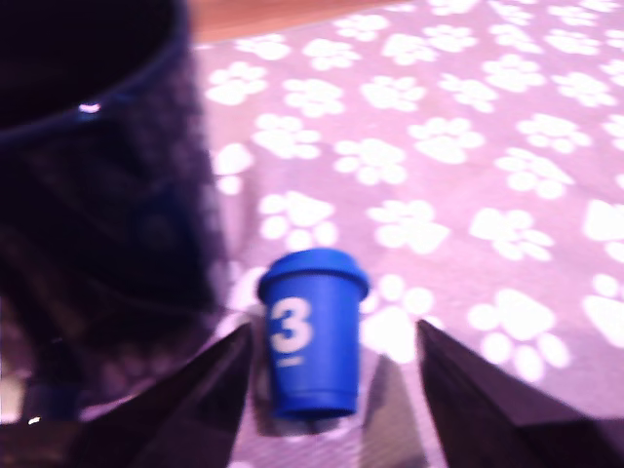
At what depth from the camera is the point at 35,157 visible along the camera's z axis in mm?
65

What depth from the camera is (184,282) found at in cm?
11.2

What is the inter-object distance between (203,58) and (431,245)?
0.544 feet

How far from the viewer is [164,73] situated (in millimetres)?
76

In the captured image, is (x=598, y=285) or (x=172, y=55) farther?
(x=598, y=285)

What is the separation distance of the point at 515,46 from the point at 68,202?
283 millimetres

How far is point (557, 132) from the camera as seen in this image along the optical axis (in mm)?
224

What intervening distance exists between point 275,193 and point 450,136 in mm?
94

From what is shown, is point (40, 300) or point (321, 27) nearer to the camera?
point (40, 300)

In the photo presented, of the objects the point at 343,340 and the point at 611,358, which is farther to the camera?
the point at 611,358

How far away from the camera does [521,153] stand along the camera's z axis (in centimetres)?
21.2

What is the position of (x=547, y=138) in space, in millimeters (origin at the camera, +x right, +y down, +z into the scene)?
(117, -47, 220)

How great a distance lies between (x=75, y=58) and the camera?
128 mm

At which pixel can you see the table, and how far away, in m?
(507, 146), 0.215 m

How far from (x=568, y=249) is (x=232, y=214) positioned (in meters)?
0.135

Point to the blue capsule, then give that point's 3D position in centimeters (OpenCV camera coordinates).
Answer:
(312, 334), at (0.0, 2.6, 11.5)

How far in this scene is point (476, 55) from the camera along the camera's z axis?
26.6cm

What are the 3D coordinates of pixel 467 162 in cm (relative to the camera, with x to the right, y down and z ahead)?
(7.3, -3.4, 20.6)

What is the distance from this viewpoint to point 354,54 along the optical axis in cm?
26.0
